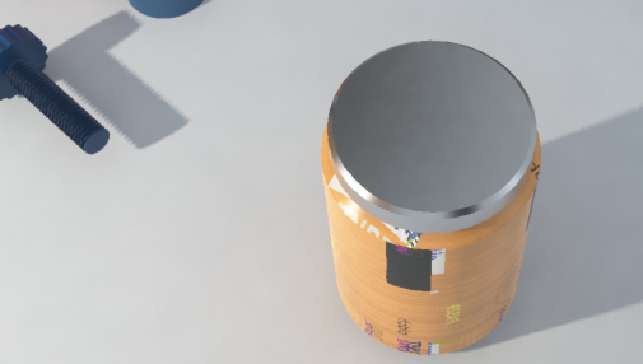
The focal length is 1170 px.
Question: Tell me how far it is between the bolt seen at (21, 73) and the jar seen at (429, 194). Give it in cm.
Answer: 26.5 centimetres.

Question: Work out how far the bolt seen at (21, 73) is from the camera's viewpoint. Give it in cm.
Answer: 59.7 centimetres.

Question: Check whether pixel (182, 248) lies at a greater depth than the jar seen at (429, 194).
Answer: Yes.

Question: How far away does pixel (318, 238) sit from the point where this was shot in cm?
Answer: 57.0 centimetres.

Question: Now find how far pixel (515, 189) is from pixel (182, 248). Give it in cm.
Answer: 20.3 centimetres.

Question: What's the z-distance of pixel (415, 239) from the camera in cm?
Answer: 43.4 centimetres.

